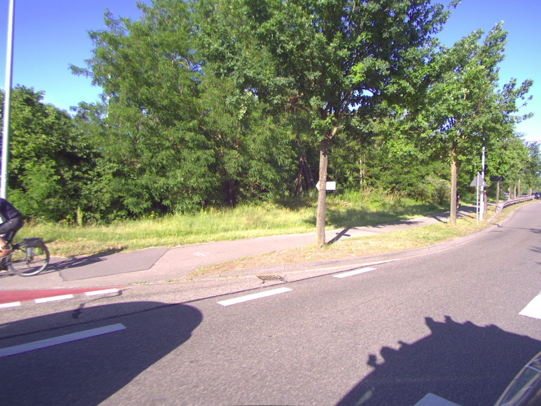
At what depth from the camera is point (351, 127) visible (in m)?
9.53

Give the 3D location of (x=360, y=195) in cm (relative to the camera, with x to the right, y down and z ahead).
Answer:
(823, -70, 3060)

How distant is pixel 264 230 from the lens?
42.3 ft

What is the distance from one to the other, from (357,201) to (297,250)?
20.9 meters

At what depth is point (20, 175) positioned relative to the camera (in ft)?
39.6

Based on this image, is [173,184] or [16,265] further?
[173,184]

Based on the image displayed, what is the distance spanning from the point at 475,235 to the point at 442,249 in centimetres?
452

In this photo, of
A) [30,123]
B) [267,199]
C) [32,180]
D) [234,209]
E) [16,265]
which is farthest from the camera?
[267,199]

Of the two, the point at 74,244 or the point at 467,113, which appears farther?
the point at 467,113

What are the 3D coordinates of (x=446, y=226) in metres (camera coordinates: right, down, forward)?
(8.16, 1.04, 15.73)

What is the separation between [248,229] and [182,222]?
255 centimetres

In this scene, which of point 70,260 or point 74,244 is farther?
point 74,244

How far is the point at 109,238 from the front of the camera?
10.8 m

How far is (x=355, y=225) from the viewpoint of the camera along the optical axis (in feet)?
51.9

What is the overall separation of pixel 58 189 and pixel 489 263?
1380cm

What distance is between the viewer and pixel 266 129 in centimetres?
1577

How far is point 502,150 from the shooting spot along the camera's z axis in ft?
74.9

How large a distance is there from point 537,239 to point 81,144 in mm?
18532

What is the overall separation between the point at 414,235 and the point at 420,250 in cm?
214

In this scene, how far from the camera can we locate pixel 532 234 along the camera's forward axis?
14.2 meters

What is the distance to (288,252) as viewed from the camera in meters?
8.96

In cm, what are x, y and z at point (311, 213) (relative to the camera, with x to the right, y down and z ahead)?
(251, 64, 2075)

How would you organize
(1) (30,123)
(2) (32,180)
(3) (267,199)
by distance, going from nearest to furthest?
(2) (32,180) → (1) (30,123) → (3) (267,199)
